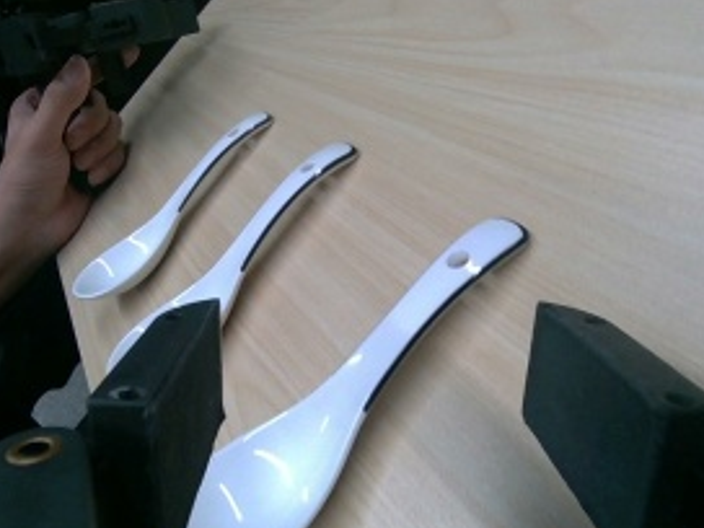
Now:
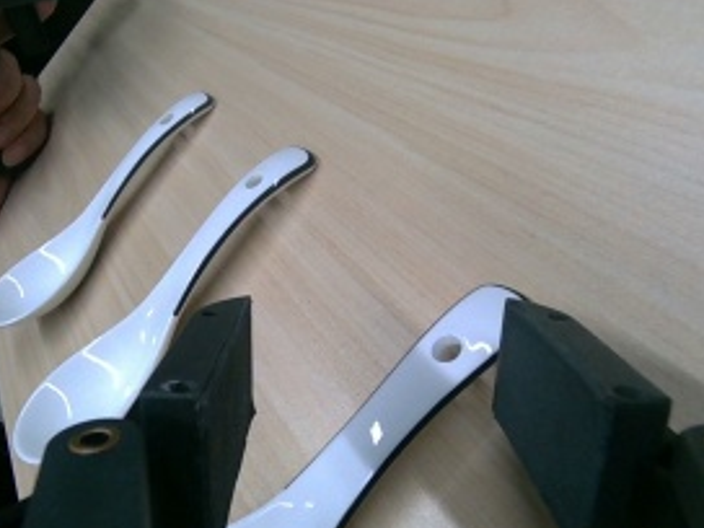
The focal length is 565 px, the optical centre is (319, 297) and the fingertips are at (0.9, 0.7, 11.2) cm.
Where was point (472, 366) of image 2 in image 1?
[476, 269]
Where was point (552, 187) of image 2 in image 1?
[542, 149]
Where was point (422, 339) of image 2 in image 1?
[438, 258]
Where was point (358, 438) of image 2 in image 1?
[384, 335]
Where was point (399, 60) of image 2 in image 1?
[424, 73]
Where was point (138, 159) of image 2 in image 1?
[208, 164]
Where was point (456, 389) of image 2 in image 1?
[464, 286]
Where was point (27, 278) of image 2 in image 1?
[114, 260]
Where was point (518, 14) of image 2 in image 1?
[518, 32]
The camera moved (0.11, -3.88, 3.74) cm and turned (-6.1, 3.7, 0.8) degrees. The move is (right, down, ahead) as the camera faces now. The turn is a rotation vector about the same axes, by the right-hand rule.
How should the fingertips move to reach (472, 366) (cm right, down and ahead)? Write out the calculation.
Match in image 1: (476, 269)
Lens distortion: small
Without the rotation = (476, 269) rotated by (6.1, -3.7, -0.8) degrees = (438, 207)
Parallax in y = 207 - 366 = -159 px
Pixels from centre = 207 - 297 = -90 px
Depth = (focal length * move down - pixels from centre * move ahead) / parallax = (565 * (-3.88) - (-90) * 3.74) / (-159) = (-2192.2 - (-336.6)) / (-159) = -1855.6 / (-159) = 11.7 cm
Right of the camera = (x - centre x) * depth / focal length = (472 - 319) * 11.7 / 565 = 3.2 cm
Down from the camera = (y - centre y) * depth / focal length = (366 - 297) * 11.7 / 565 = 1.4 cm
Offset = (right, down, depth) - fingertips = (3.2, 1.4, 11.7) - (0.9, 0.7, 11.2) = (2.3, 0.7, 0.5) cm
Is that point where the fingertips would close? maybe
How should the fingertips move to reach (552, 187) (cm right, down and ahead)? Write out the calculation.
Match in image 1: (542, 149)
Lens distortion: small
Without the rotation = (542, 149) rotated by (6.1, -3.7, -0.8) degrees = (505, 84)
Parallax in y = 84 - 187 = -103 px
Pixels from centre = 84 - 297 = -213 px
Depth = (focal length * move down - pixels from centre * move ahead) / parallax = (565 * (-3.88) - (-213) * 3.74) / (-103) = (-2192.2 - (-796.62)) / (-103) = -1395.58 / (-103) = 13.5 cm
Right of the camera = (x - centre x) * depth / focal length = (552 - 319) * 13.5 / 565 = 5.6 cm
Down from the camera = (y - centre y) * depth / focal length = (187 - 297) * 13.5 / 565 = -2.6 cm
Offset = (right, down, depth) - fingertips = (5.6, -2.6, 13.5) - (0.9, 0.7, 11.2) = (4.7, -3.3, 2.3) cm
Is that point where the fingertips would close? no
